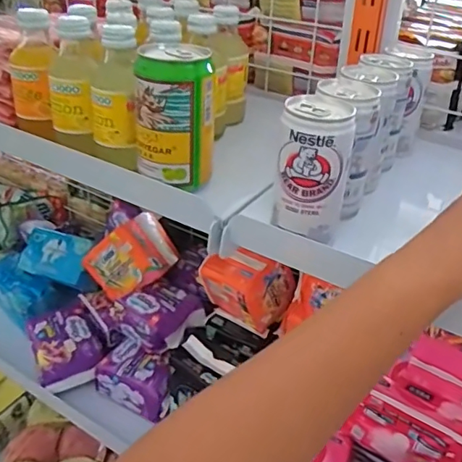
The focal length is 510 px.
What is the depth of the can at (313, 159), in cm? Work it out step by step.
Edges: (321, 97), (298, 234)
Real size: about 10.0 cm
Size in the image = sqrt((321 - 298)^2 + (234 - 97)^2) = 139 px
Distance = focal length * real size / size in the image = 510 * 10.0 / 139 = 36.7 cm
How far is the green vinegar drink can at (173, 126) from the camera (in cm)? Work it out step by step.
Edges: (180, 43), (184, 190)
Real size: about 12.1 cm
Size in the image = sqrt((184 - 180)^2 + (190 - 43)^2) = 147 px
Distance = focal length * real size / size in the image = 510 * 12.1 / 147 = 42.0 cm
